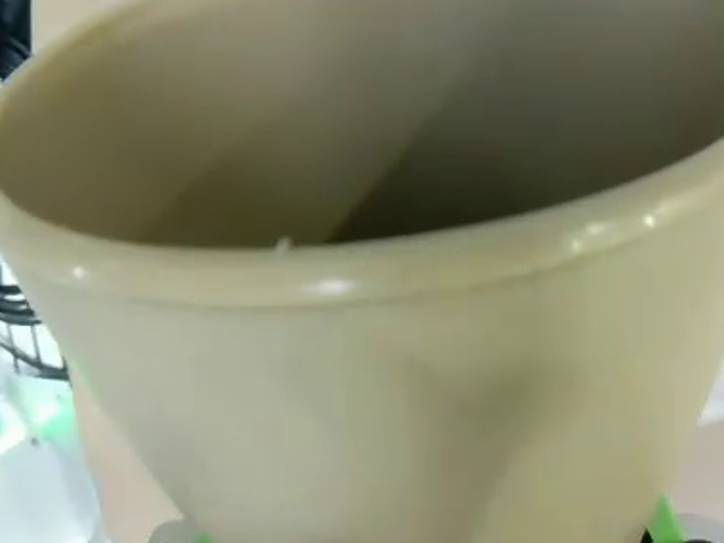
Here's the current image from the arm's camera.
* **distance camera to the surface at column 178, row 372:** 5.4 cm
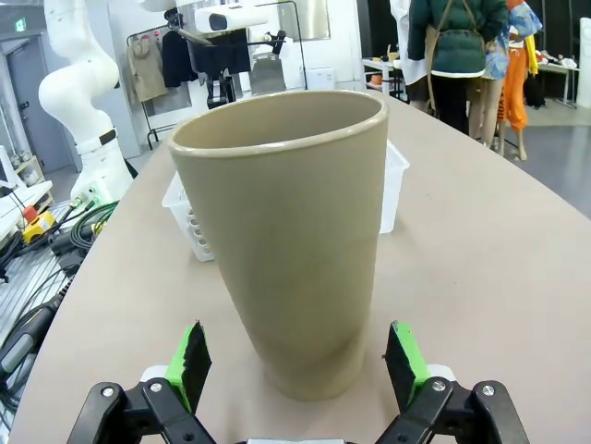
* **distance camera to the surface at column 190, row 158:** 9.9 cm
